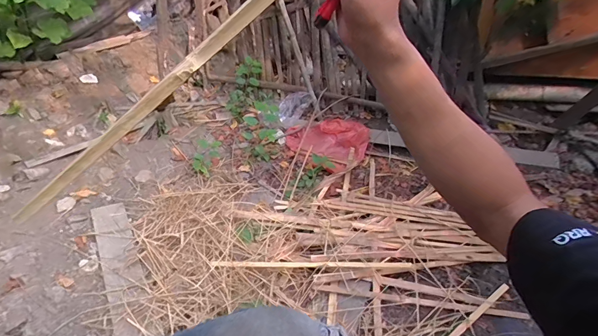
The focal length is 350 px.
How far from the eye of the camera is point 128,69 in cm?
185.2

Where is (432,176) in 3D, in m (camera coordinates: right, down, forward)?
(0.156, 0.010, 0.405)

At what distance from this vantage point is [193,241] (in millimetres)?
1124

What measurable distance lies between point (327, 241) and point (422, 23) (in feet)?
3.124

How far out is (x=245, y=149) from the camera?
162.8 centimetres

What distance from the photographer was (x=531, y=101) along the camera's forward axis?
1.701 meters

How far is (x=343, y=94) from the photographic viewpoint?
1.799 meters

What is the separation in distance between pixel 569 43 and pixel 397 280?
1.323 m

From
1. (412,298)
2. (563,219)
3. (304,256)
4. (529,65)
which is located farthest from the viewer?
(529,65)

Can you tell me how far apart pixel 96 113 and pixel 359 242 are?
1.338 metres

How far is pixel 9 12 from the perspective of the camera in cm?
137.7

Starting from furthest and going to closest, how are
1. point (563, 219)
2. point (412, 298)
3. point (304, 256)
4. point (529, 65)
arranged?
1. point (529, 65)
2. point (304, 256)
3. point (412, 298)
4. point (563, 219)

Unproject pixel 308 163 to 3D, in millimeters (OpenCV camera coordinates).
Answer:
(41, -19, 1507)

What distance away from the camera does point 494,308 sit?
3.179 feet

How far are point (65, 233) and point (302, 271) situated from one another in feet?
2.595

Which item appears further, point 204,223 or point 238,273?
point 204,223

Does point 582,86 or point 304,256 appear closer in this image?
point 304,256

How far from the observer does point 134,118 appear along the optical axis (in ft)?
1.377

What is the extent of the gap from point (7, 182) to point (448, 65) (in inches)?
69.82

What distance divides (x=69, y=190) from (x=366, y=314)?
1.144m

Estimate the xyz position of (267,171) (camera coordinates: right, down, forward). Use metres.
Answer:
(-0.136, 0.015, 1.505)

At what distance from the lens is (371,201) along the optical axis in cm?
128.5

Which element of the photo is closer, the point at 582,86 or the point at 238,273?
the point at 238,273
